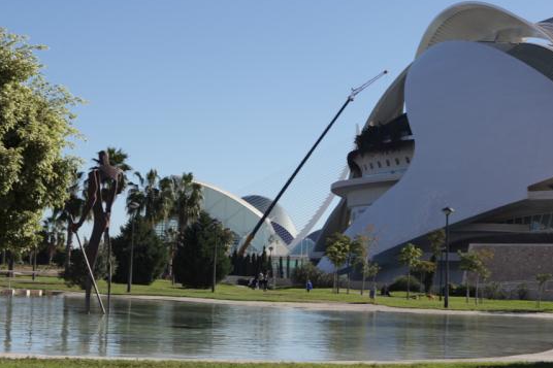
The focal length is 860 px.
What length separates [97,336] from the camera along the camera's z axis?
17648mm

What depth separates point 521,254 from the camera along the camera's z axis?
59.0m

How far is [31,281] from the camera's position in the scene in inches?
1834

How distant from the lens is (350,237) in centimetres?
7322

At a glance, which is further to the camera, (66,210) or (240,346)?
(66,210)

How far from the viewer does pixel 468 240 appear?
233ft

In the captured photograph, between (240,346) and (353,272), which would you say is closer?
(240,346)

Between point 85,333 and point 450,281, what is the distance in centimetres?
4995

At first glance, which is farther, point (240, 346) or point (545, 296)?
point (545, 296)

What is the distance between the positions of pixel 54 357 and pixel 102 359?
0.93m

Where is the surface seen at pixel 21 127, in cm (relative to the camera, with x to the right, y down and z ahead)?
(-327, -73, 1093)

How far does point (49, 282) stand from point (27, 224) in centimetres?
3683

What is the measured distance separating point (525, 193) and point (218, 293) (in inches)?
1210

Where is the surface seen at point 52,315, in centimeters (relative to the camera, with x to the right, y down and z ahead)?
(-621, 365, 2354)

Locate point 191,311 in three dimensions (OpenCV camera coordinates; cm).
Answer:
(-288, 432, 2879)

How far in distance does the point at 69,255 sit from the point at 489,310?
30.5 m

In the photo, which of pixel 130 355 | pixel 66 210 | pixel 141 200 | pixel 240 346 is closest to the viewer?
pixel 130 355

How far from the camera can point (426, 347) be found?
1830 cm

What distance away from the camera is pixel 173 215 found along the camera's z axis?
229 feet

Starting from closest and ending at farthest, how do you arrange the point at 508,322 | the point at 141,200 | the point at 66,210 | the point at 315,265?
1. the point at 508,322
2. the point at 66,210
3. the point at 141,200
4. the point at 315,265

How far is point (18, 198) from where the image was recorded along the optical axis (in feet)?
36.5

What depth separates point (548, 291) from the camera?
56064 mm

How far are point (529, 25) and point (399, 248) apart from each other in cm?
2158
